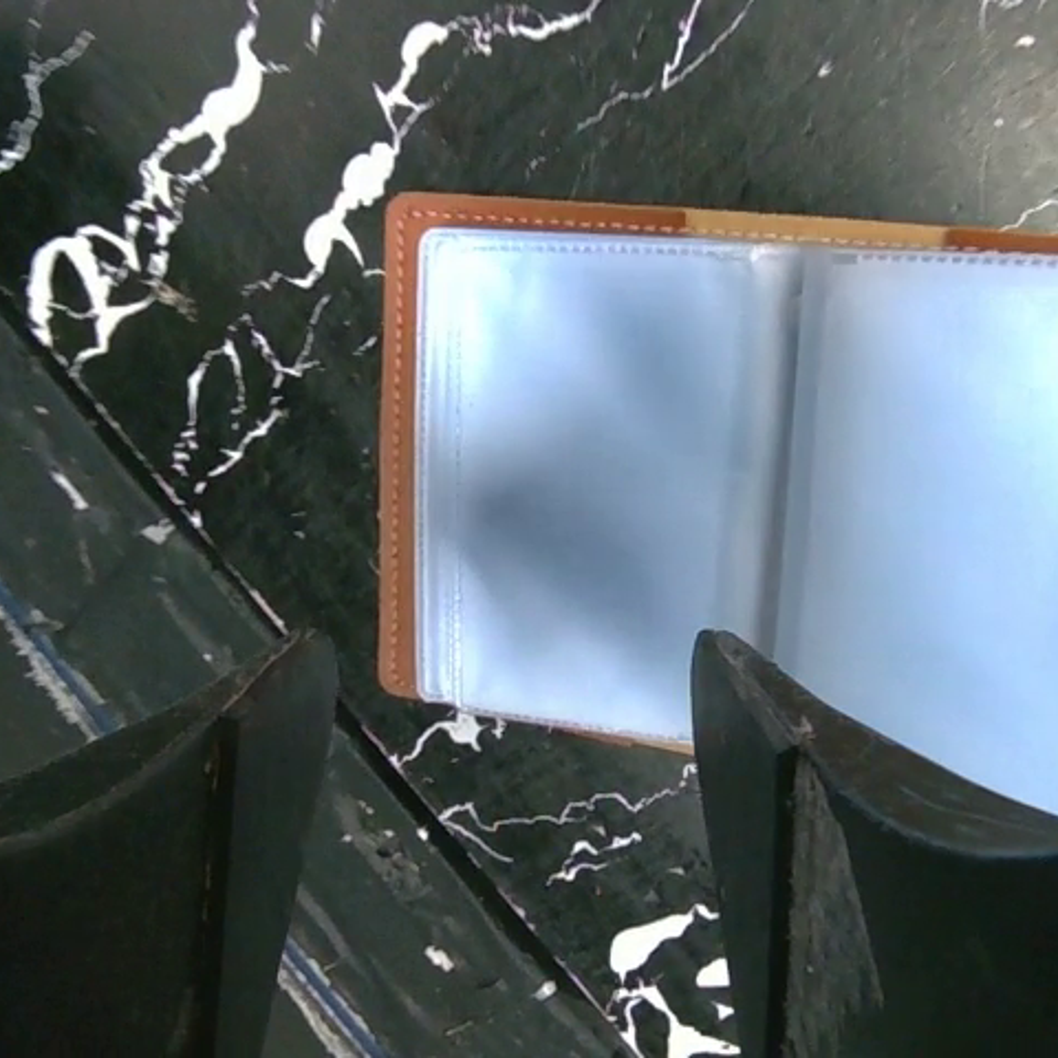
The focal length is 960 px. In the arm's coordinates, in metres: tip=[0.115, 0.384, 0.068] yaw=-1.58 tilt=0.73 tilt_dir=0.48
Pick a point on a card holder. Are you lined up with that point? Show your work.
Card holder: pixel (907, 450)
Going straight down, the gripper lands at: (585, 587)
Offset right in the picture ~ 0.056 m
Offset up in the picture ~ 0.030 m
Picture right, in the arm's axes = (cos(yaw), sin(yaw)) = (cos(-1.58), sin(-1.58)) = (-0.009, -1.000)
Picture up, in the arm's axes = (-sin(yaw), cos(yaw)) = (1.000, -0.009)
Move = offset right * picture right + offset up * picture up = 0.056 * (-0.009, -1.000) + 0.030 * (1.000, -0.009) = (0.029, -0.056) m
Goal = tip + move = (0.115, 0.384) + (0.029, -0.056) = (0.144, 0.328) m
Distance to move = sqrt(0.029**2 + (-0.056)**2) = 0.063 m
Lined up (within 0.02 m)? 0.063 >= 0.02, so no
